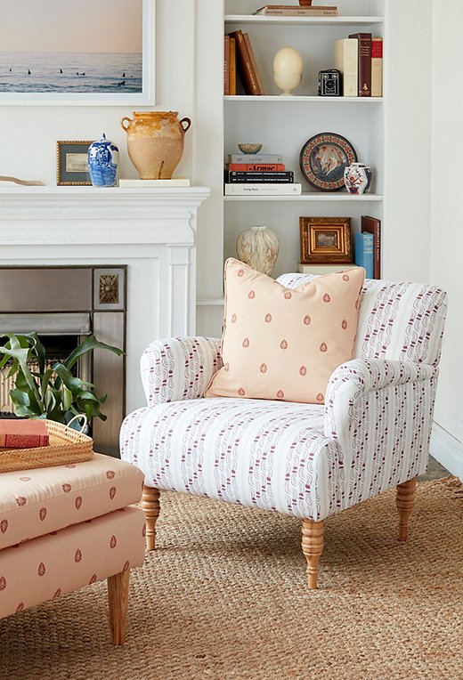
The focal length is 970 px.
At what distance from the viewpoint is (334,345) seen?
2.96 m

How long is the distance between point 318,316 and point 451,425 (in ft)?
3.97

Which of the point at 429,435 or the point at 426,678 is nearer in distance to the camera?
the point at 426,678

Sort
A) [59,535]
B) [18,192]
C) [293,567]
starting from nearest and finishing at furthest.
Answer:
[59,535] < [293,567] < [18,192]

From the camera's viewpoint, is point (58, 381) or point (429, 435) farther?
point (58, 381)

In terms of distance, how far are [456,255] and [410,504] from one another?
1196 mm

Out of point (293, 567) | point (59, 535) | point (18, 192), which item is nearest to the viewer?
point (59, 535)

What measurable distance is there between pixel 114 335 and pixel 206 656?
76.4 inches

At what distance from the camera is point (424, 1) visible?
4.05 metres

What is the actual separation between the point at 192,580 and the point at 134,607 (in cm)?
24

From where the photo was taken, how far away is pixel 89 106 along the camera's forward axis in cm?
399

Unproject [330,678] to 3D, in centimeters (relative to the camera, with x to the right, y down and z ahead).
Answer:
(22, 74, 212)

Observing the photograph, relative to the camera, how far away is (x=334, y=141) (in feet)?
14.3

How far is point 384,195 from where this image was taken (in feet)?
13.5

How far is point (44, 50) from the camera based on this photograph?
13.0ft

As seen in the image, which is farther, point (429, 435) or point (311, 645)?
point (429, 435)

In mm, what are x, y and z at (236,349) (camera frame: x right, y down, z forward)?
(15, 29, 3039)

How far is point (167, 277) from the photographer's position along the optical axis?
3.94m

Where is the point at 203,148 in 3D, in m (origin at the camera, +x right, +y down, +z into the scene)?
(-0.12, -0.81, 4.06)

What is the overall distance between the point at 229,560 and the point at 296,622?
477mm

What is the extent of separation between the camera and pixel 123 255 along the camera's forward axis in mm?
3916

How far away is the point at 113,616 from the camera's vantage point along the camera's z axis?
226cm

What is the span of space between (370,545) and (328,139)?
6.74 feet
